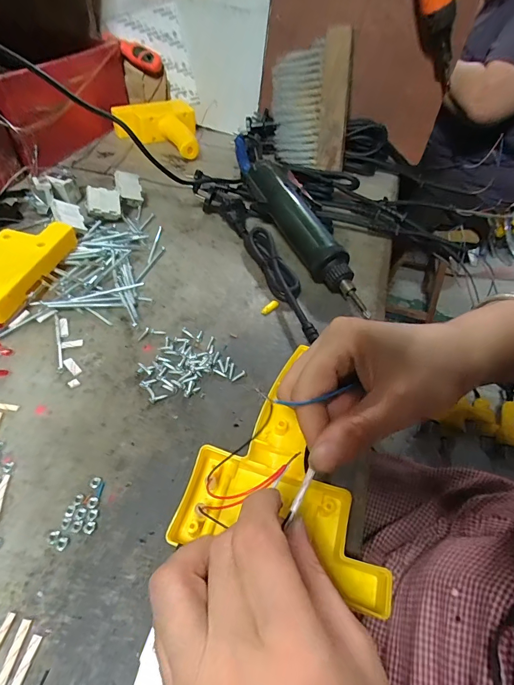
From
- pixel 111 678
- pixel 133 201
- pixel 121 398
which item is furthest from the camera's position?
pixel 133 201

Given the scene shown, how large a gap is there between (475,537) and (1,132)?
2.237ft

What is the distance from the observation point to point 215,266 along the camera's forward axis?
16.47 inches

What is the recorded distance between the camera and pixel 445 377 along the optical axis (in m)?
0.189

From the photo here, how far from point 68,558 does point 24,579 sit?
0.023m

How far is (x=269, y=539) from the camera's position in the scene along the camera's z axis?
0.135 meters

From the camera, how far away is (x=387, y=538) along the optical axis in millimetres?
402

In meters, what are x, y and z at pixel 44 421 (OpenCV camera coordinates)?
(-0.159, 0.059, 0.279)

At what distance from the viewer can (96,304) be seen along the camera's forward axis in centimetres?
36.0

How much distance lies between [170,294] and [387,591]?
302 millimetres

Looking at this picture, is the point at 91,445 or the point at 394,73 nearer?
the point at 91,445

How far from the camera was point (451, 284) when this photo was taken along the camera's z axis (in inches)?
65.10

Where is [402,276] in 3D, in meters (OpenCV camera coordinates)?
(0.663, -0.302, 1.698)

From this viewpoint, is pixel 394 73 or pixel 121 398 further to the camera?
pixel 394 73

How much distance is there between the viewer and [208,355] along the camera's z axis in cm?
32.7

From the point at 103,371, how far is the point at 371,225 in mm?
371

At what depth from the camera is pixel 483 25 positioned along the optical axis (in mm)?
898

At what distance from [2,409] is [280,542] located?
24.9cm

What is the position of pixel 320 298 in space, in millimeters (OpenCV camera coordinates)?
(67, -47, 400)

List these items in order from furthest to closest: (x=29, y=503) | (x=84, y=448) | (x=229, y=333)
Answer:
(x=229, y=333) → (x=84, y=448) → (x=29, y=503)

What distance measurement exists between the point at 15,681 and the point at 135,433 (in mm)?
140

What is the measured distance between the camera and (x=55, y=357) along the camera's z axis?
0.319 metres

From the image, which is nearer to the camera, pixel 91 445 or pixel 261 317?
pixel 91 445
